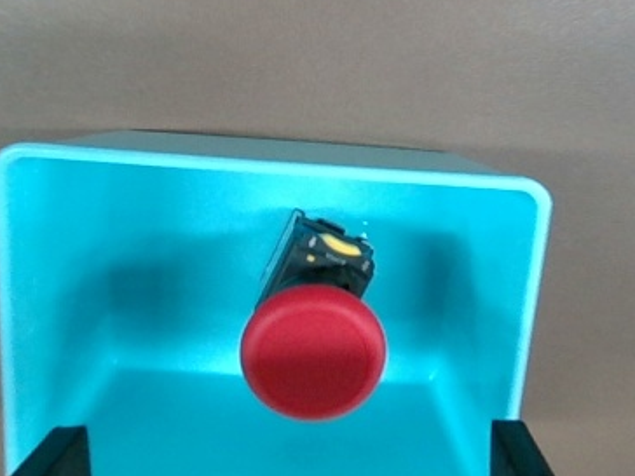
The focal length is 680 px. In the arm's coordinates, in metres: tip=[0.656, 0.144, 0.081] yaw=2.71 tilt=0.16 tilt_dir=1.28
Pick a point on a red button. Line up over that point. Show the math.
Red button: at (314, 354)
Spot straight below the gripper: (296, 404)
Error right in the image ~ 0.005 m
Error up in the image ~ 0.015 m
Image right, in the arm's axes = (cos(yaw), sin(yaw)) = (cos(2.71), sin(2.71)) = (-0.908, 0.418)
Image up, in the arm's axes = (-sin(yaw), cos(yaw)) = (-0.418, -0.908)
Move = error right * image right + error up * image up = 0.005 * (-0.908, 0.418) + 0.015 * (-0.418, -0.908) = (-0.011, -0.012) m
Target = tip + move = (0.656, 0.144) + (-0.011, -0.012) = (0.645, 0.132) m
Length of the move = sqrt((-0.011)**2 + (-0.012)**2) = 0.016 m
Lined up before moving (within 0.02 m)? 0.016 < 0.02, so yes
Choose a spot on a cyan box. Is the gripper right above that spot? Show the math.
Cyan box: at (53, 283)
Spot straight below the gripper: (296, 404)
Error right in the image ~ -0.074 m
Error up in the image ~ 0.023 m
Image right, in the arm's axes = (cos(yaw), sin(yaw)) = (cos(2.71), sin(2.71)) = (-0.908, 0.418)
Image up, in the arm's axes = (-sin(yaw), cos(yaw)) = (-0.418, -0.908)
Move = error right * image right + error up * image up = -0.074 * (-0.908, 0.418) + 0.023 * (-0.418, -0.908) = (0.058, -0.052) m
Target = tip + move = (0.656, 0.144) + (0.058, -0.052) = (0.714, 0.092) m
Length of the move = sqrt(0.058**2 + (-0.052)**2) = 0.078 m
Lined up (within 0.02 m)? 0.078 >= 0.02, so no
